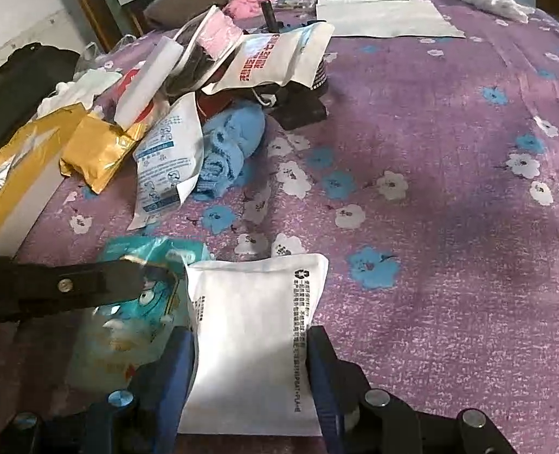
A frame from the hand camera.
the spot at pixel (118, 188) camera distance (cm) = 23.0
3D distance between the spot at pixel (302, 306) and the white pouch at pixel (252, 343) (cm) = 2.3
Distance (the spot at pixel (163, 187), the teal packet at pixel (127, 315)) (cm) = 7.9
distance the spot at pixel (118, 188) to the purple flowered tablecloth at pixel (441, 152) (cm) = 22.4
